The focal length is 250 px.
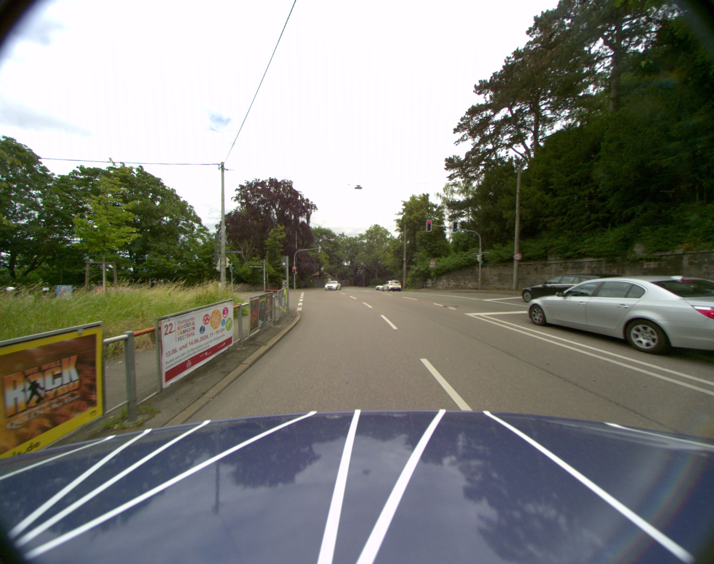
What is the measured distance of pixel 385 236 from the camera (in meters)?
68.9

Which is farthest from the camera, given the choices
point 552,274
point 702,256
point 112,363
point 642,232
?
point 552,274

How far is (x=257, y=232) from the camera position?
117 ft

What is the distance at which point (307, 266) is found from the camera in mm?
38385

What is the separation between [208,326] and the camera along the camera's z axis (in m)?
4.10

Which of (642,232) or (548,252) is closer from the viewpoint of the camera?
(642,232)

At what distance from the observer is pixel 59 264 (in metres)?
23.8

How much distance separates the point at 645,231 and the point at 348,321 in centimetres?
1447

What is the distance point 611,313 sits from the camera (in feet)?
17.4

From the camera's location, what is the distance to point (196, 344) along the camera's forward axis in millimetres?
3811

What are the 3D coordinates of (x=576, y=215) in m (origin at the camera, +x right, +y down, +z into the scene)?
(13.72, -4.35, 15.76)

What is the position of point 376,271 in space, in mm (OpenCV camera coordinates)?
(5176, -3861, 70502)

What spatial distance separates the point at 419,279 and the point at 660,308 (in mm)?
30044

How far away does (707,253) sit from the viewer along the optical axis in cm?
965

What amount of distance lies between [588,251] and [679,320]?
13731 millimetres

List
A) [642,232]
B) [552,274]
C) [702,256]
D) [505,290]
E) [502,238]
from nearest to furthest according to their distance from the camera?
[702,256], [642,232], [552,274], [505,290], [502,238]

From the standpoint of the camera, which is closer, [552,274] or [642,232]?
[642,232]

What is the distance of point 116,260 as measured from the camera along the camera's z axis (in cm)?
2170

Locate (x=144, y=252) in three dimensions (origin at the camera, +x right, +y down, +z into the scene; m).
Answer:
(-20.73, -3.10, 24.31)

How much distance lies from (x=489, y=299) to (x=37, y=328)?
63.4ft

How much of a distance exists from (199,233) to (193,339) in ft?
92.2

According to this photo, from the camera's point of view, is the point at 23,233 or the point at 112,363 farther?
the point at 23,233

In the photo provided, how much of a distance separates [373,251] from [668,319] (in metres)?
67.7
